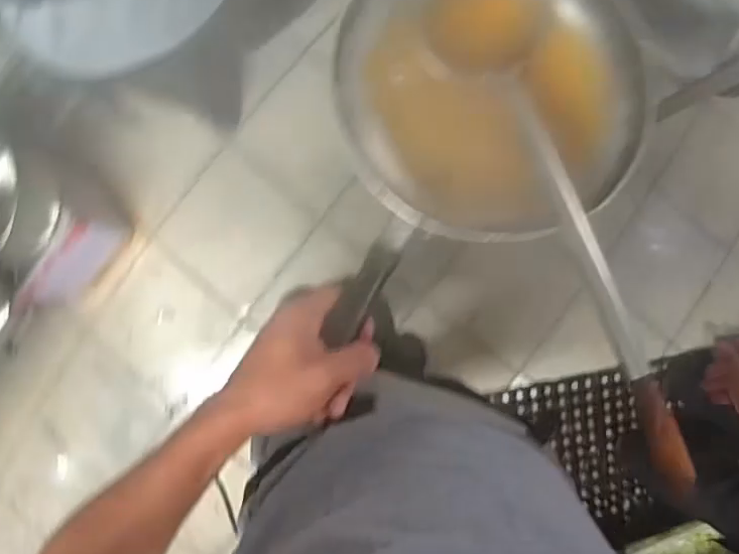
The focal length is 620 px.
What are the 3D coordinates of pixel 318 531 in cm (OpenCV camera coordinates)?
(-4.0, 17.5, 40.2)

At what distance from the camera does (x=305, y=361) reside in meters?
0.434

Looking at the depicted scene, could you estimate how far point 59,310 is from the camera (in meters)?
1.457

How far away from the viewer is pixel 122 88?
1318 mm

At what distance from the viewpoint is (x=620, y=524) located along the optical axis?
4.922 ft

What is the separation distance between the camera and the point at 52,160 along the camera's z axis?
124.5cm

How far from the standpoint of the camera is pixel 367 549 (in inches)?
13.65

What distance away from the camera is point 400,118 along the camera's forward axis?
0.544m

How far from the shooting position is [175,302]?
1.541m

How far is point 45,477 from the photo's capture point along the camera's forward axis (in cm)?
157.9
